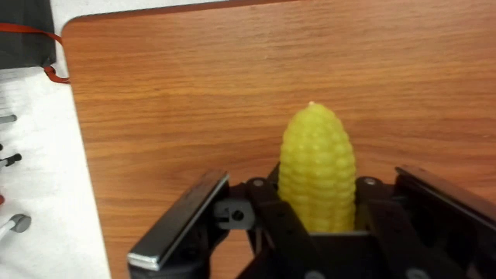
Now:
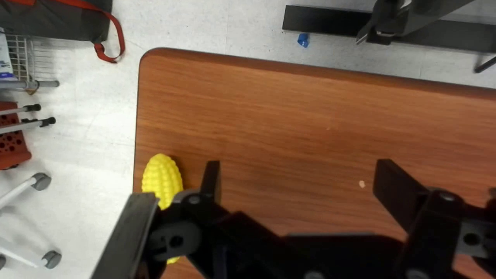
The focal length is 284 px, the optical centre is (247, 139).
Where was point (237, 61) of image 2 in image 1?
[160, 9]
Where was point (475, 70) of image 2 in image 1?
hidden
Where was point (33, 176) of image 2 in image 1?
[11, 219]
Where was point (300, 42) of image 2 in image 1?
hidden
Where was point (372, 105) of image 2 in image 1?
[301, 23]
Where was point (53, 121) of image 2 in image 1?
[19, 157]
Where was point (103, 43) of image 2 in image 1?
[53, 65]
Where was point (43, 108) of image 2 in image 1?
[5, 146]
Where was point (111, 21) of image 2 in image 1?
[56, 41]
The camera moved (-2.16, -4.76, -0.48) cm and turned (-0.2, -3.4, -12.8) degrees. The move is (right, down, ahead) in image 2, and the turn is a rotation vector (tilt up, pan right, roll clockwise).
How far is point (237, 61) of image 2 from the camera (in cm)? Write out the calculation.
In image 1: (160, 9)
Lens distortion: small
Without the rotation = (160, 9) rotated by (0.2, 3.4, 12.8) degrees = (208, -4)
Parallax in y = -4 - 61 = -65 px
Pixels from centre = -4 - 139 = -143 px
Depth = (focal length · move down - pixels from centre · move ahead) / parallax = (284 · (-4.76) - (-143) · (-0.48)) / (-65) = (-1351.84 - 68.64) / (-65) = -1420.48 / (-65) = 21.9 cm
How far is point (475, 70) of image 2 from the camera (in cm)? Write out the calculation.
In image 1: hidden, so can't triangulate
Depth ≈ 79.9 cm
